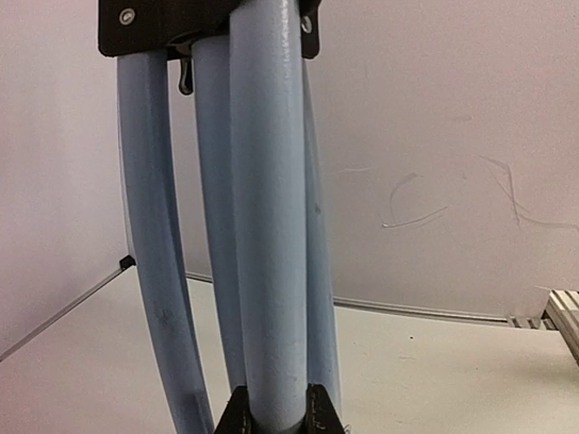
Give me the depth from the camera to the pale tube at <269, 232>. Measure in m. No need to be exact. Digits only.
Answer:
0.06
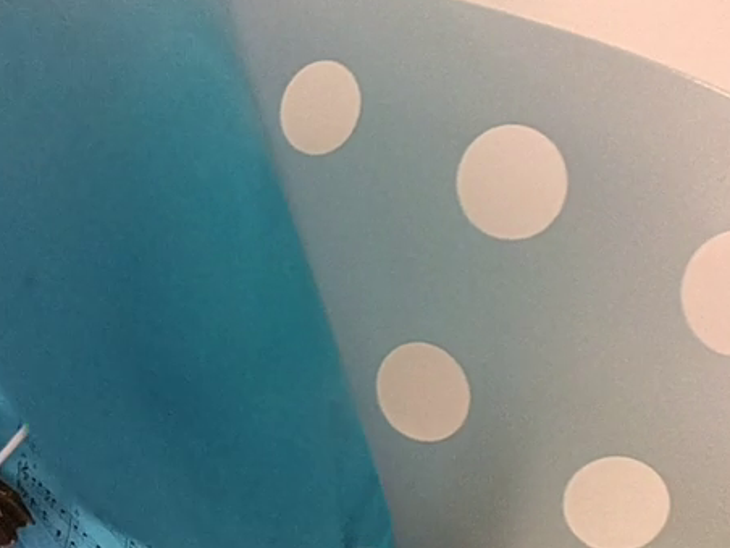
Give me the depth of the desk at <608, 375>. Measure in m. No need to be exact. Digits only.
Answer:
0.09
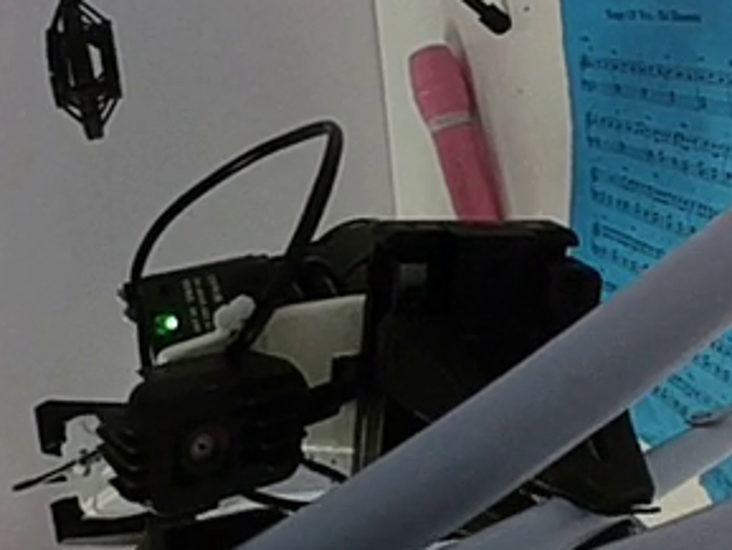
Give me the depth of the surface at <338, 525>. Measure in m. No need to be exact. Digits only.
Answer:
0.12
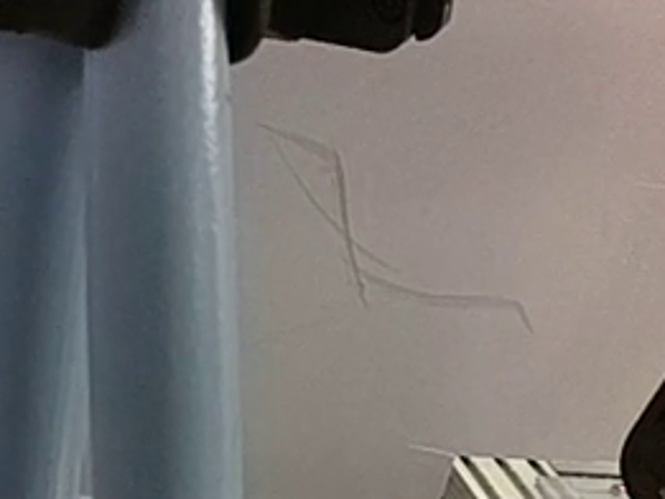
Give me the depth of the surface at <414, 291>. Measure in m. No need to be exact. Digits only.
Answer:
0.54
